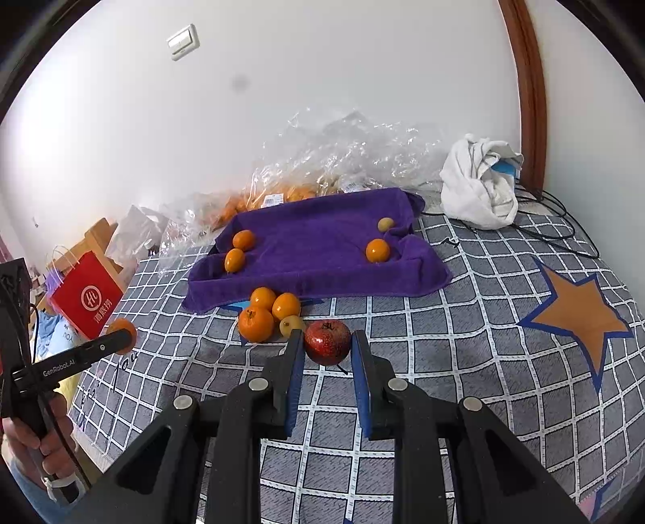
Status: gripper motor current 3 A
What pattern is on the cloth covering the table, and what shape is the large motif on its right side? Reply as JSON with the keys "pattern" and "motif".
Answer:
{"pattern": "grid", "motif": "star"}
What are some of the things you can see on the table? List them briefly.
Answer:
Orange fruits, a red fruit, purple cloth, white cloth, plastic bags, black cable
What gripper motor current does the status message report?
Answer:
3 A
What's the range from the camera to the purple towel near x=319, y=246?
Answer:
Roughly 0.383 m.
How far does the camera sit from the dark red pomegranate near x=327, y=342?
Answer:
Roughly 0.108 m.
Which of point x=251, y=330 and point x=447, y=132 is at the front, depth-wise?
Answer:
Point x=251, y=330.
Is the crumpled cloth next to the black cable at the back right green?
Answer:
No, it's white.
